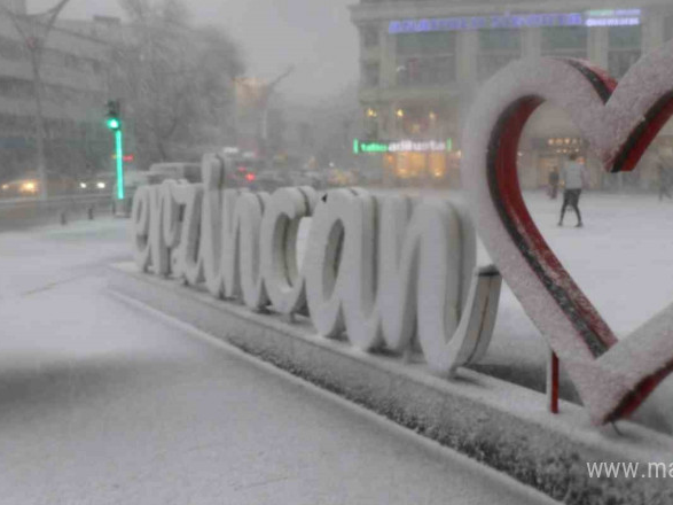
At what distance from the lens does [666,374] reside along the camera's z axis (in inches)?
130

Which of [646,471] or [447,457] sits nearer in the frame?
[646,471]

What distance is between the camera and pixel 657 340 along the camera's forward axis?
3225mm

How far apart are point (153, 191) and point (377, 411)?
5100 millimetres

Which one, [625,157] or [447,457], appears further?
[447,457]

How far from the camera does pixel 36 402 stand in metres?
5.61

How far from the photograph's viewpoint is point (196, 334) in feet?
25.3

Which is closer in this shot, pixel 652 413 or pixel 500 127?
pixel 500 127

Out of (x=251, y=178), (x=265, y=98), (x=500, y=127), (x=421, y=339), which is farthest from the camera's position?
(x=265, y=98)

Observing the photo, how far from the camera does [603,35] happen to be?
128 feet

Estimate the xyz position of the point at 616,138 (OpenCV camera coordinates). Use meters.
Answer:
(1.09, -0.45, 3.22)

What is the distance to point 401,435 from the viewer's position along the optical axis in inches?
183

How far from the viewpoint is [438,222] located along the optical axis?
4.53 meters

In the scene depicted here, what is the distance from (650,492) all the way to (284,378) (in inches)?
130

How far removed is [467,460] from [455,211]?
1334mm

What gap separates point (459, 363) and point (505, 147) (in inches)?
44.9

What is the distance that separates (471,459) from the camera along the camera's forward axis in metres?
4.16

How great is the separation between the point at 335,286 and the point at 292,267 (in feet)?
3.14

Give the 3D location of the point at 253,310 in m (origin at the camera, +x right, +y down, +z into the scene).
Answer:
(-0.67, 0.47, 6.89)

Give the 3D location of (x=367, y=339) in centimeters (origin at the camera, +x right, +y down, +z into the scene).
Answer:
(19, 54, 520)

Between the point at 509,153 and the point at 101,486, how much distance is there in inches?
99.2

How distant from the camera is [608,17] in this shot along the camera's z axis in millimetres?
38901

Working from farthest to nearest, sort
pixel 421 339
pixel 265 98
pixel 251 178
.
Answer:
pixel 265 98, pixel 251 178, pixel 421 339
